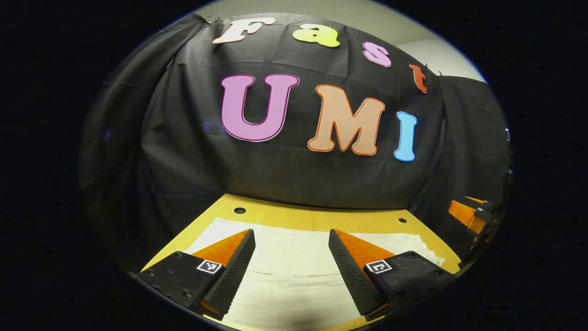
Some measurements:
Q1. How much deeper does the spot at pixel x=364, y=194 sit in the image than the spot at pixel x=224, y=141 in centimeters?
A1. 8.2

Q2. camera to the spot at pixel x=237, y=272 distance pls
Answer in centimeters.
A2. 7.1

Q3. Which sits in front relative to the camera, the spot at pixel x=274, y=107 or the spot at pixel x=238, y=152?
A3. spot at pixel x=274, y=107

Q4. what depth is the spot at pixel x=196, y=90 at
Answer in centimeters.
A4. 44.0

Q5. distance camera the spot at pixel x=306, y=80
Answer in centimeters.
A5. 44.7

